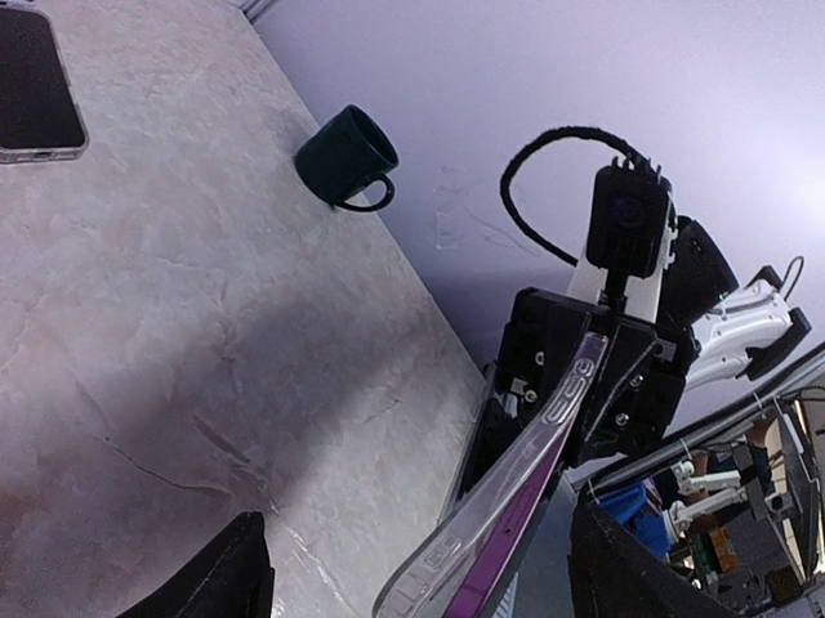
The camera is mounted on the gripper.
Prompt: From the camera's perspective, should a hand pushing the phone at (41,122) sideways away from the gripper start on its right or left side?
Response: right

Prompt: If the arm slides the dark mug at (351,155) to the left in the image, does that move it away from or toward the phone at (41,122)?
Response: toward

